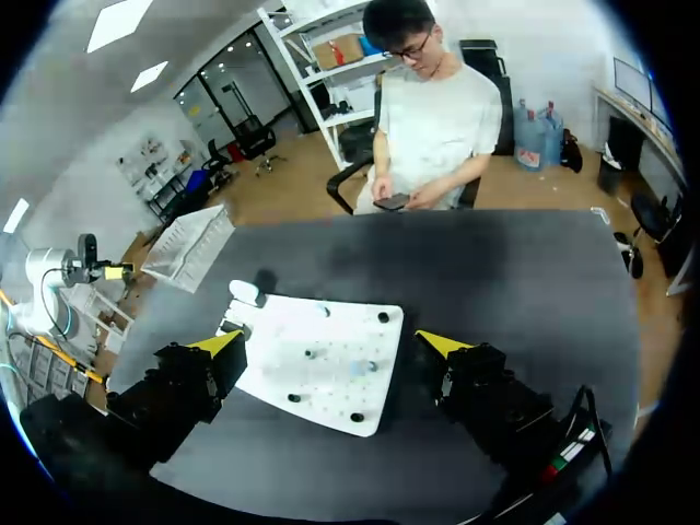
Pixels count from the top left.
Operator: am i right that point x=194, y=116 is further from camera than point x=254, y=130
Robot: Yes
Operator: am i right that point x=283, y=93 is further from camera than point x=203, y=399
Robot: Yes
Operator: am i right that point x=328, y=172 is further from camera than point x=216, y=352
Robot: Yes
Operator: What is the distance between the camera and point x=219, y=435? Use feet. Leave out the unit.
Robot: 0.8
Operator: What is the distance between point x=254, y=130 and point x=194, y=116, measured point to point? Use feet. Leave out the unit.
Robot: 8.2
